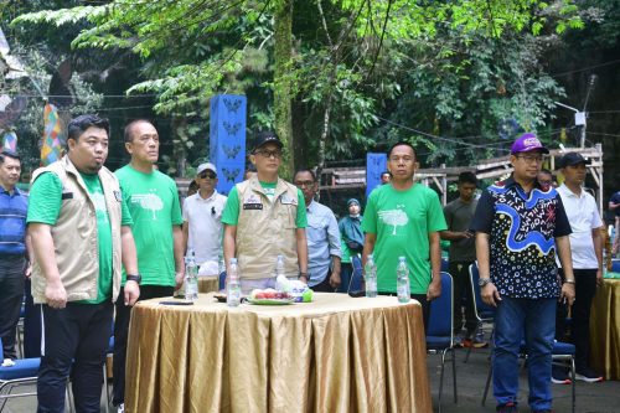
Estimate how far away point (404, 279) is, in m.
6.00
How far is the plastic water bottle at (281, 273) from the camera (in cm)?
642.6
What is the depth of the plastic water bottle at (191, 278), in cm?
587.5
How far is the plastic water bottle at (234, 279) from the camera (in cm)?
553.9
